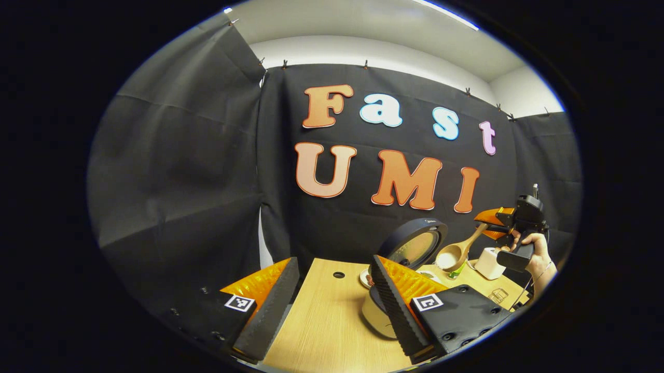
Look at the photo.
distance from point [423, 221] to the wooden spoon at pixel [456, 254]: 130mm
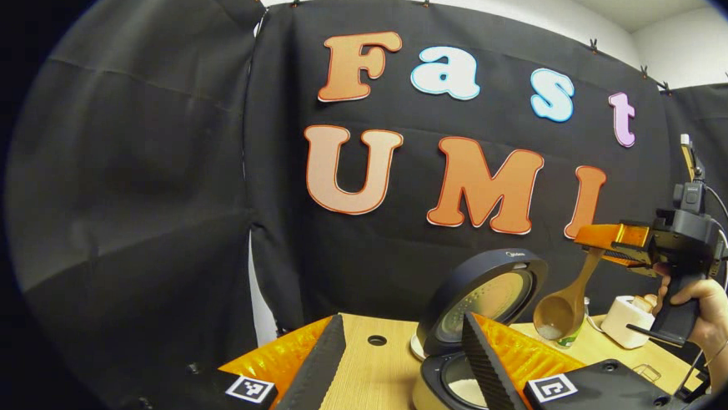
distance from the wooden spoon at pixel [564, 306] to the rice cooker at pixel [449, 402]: 243mm
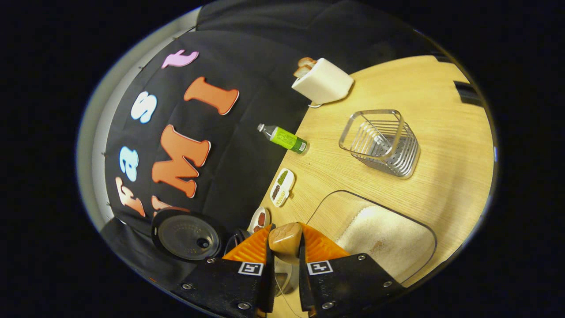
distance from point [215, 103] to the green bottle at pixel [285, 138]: 455mm
